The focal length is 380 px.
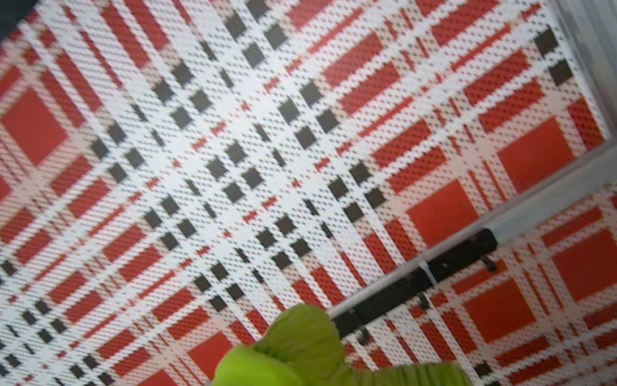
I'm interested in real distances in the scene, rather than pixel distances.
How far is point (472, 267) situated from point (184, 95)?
39.8cm

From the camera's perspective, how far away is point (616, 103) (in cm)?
39.7

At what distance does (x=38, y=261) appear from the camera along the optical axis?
519mm

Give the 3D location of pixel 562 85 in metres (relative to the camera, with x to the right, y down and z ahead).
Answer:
(0.268, -0.104, 0.412)

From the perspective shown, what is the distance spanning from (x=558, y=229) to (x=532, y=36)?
0.205 metres

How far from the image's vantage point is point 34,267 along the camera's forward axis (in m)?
0.522

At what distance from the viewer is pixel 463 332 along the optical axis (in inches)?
19.52

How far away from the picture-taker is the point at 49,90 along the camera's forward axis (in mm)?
463

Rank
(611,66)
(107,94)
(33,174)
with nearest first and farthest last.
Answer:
(611,66), (107,94), (33,174)

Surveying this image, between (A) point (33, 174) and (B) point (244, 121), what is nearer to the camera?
(B) point (244, 121)

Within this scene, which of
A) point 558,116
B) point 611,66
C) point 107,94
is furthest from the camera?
point 107,94

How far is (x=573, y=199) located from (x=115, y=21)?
53.3 centimetres

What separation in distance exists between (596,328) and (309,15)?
498 millimetres

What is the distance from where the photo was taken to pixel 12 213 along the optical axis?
0.506 metres

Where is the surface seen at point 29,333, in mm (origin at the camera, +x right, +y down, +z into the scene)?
(-416, 196, 550)

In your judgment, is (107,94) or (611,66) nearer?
(611,66)

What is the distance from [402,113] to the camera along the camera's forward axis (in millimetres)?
435

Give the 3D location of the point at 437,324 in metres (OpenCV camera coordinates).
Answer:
(0.172, 0.164, 0.496)

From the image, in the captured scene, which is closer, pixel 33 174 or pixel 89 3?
pixel 89 3

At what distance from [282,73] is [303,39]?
4.1 cm

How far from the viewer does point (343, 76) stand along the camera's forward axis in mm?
432

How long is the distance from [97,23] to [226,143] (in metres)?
0.188

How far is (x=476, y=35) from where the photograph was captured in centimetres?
41.1
